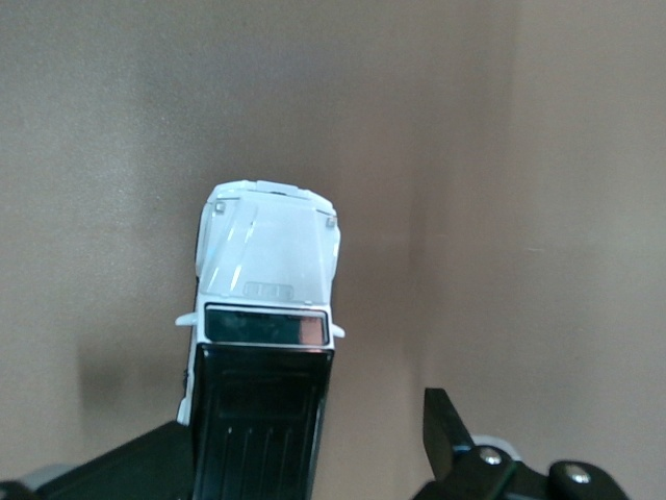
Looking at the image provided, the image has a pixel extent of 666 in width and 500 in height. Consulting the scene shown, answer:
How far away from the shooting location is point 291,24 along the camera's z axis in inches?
6.30

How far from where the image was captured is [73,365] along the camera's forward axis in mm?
157

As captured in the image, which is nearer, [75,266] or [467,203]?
[75,266]

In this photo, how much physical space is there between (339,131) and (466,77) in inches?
2.55

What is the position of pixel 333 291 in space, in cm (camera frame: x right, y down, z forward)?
(-0.1, 1.7, 17.8)

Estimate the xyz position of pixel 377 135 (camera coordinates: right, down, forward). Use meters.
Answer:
(0.018, -0.050, 0.174)

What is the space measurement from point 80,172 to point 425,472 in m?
0.206

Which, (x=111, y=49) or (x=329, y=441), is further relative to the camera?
(x=329, y=441)

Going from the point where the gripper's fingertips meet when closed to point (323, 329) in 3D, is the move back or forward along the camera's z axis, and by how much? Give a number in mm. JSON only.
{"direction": "back", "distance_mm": 33}

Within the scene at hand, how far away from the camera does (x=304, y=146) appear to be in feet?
0.549

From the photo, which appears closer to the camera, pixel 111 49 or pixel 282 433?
pixel 282 433

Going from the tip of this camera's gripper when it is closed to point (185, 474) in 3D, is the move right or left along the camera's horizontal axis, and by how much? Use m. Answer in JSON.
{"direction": "left", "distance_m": 0.035}

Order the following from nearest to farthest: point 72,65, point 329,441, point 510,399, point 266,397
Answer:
point 266,397, point 72,65, point 329,441, point 510,399

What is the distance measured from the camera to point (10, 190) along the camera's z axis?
0.473 feet

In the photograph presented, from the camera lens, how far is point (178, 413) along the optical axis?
5.61 inches

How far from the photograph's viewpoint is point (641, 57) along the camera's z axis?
0.664ft

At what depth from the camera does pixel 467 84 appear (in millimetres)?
181

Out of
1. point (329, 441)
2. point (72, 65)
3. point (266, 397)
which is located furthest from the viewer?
point (329, 441)

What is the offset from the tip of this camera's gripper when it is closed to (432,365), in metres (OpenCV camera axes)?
(0.058, -0.005, 0.032)

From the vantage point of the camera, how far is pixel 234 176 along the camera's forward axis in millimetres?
162

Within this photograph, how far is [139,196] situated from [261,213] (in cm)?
5.5

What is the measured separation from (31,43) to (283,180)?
99 mm

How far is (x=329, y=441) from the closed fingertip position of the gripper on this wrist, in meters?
0.038

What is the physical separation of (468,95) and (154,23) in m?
0.133

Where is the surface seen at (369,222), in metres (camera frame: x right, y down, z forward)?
(0.015, -0.013, 0.178)

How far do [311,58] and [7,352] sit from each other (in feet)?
0.537

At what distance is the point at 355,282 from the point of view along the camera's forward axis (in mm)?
180
